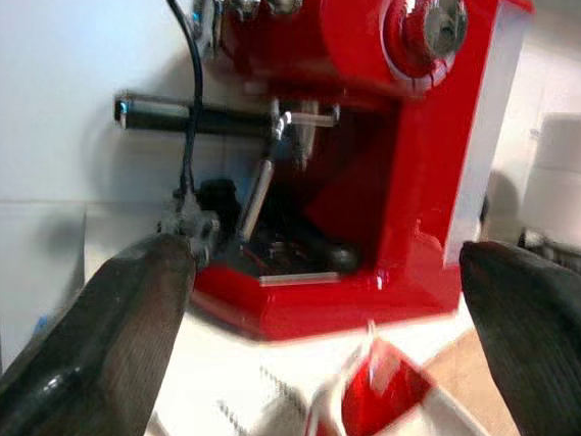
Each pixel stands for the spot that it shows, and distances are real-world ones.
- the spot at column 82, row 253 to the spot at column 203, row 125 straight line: 8.8 inches
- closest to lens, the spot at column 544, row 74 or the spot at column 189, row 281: the spot at column 189, row 281
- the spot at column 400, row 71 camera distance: 11.2 inches
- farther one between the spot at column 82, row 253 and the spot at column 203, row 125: the spot at column 82, row 253
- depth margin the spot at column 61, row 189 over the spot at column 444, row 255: 2.2 inches
